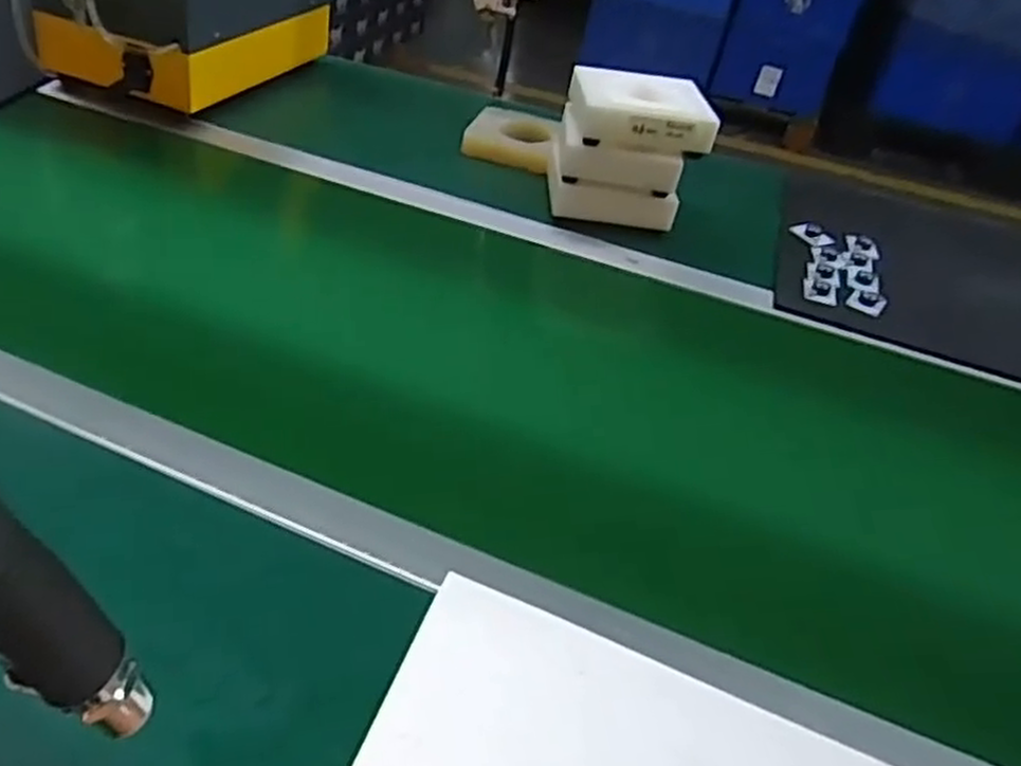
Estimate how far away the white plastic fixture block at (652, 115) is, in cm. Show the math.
Opposite edges: (566, 103), (720, 123)
Real size ≈ 16.8 cm
Size in pixels = √((720 - 566)² + (123 - 103)²) = 155 px
Focal length ≈ 800 px
Depth = focal length × real size / size in pixels = 800 × 16.8 / 155 = 86.7 cm
